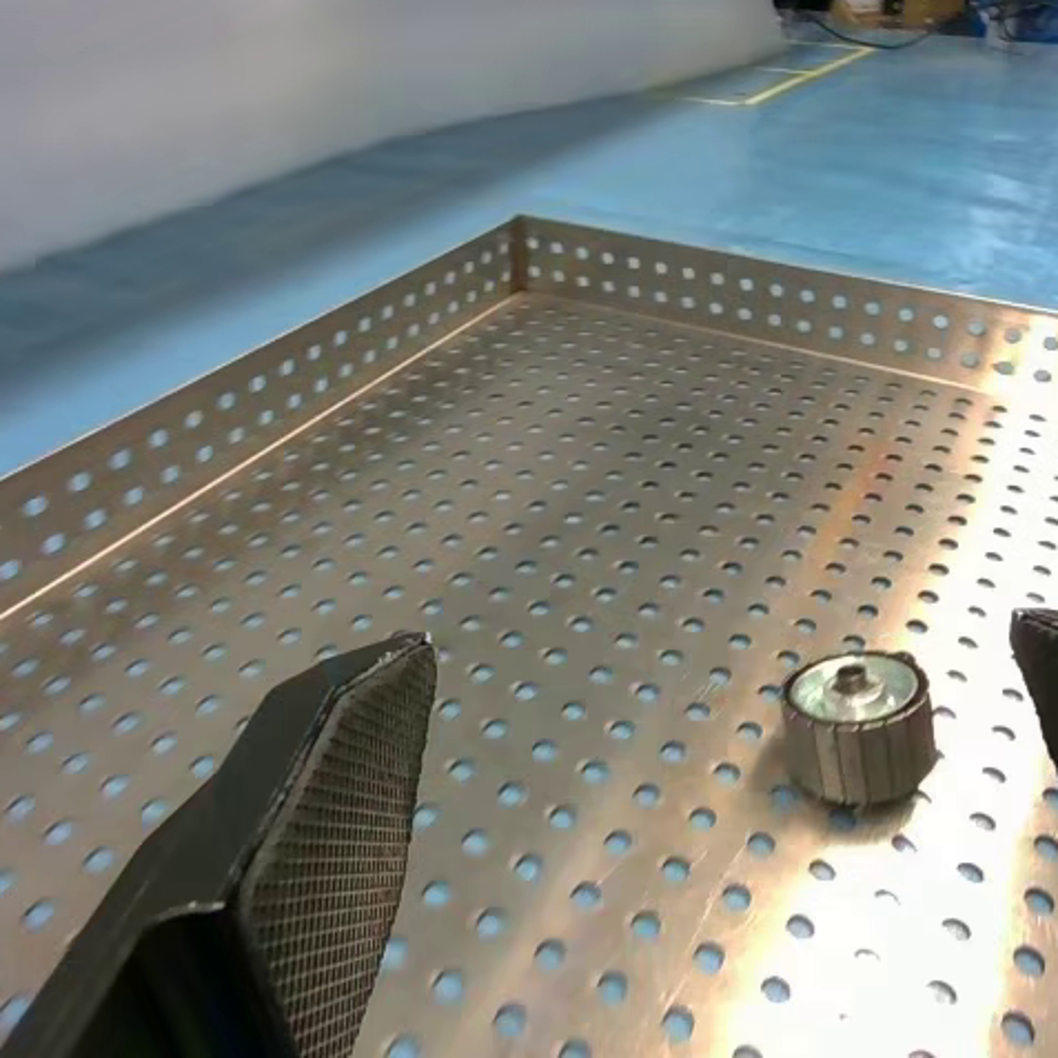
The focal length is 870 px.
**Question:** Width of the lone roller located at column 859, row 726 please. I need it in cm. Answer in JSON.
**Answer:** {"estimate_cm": 3.6}

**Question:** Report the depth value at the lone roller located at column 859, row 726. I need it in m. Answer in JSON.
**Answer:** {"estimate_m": 0.199}

